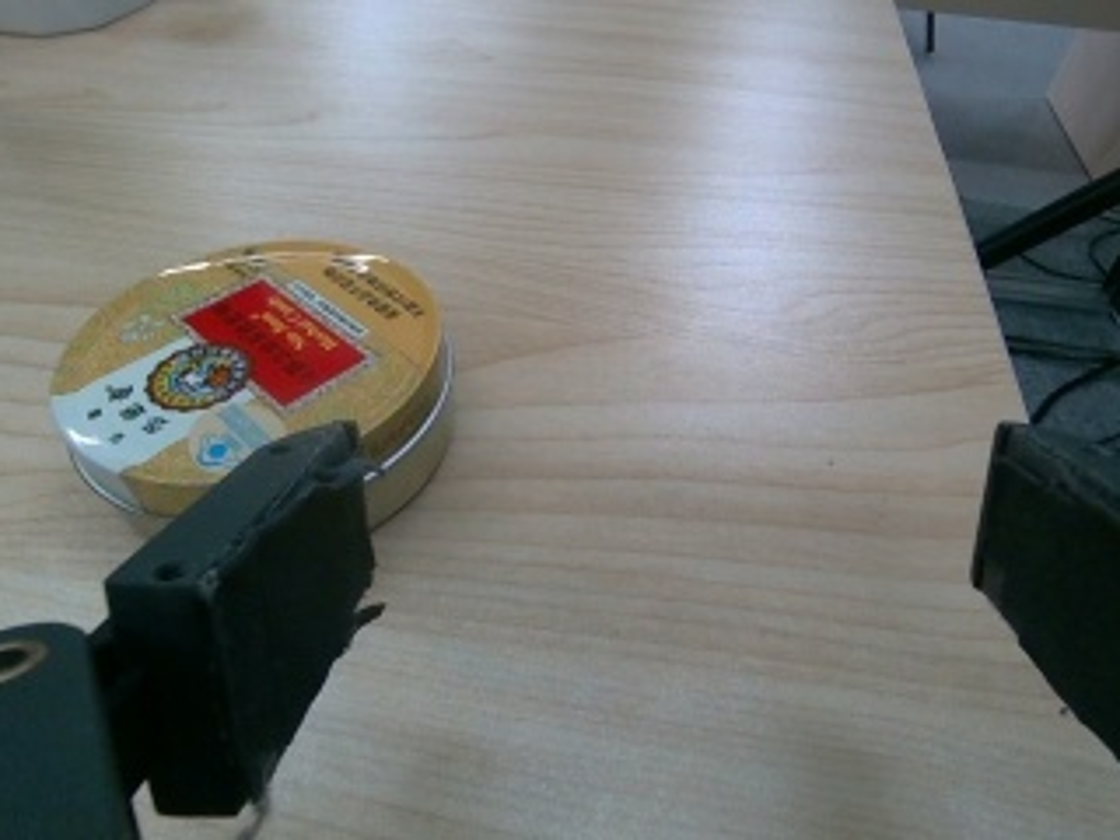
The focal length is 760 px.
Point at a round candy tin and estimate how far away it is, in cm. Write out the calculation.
Position in the image: (274, 341)
Opposite edges: (58, 369), (449, 387)
Apparent span = sqrt((449 - 58)^2 + (387 - 369)^2) = 391 px
Real span ≈ 7.0 cm
Distance = focal length * real span / apparent span = 760 * 7.0 / 391 = 13.6 cm
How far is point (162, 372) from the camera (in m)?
0.137
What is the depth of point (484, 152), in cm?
25.0
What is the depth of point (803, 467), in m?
0.159
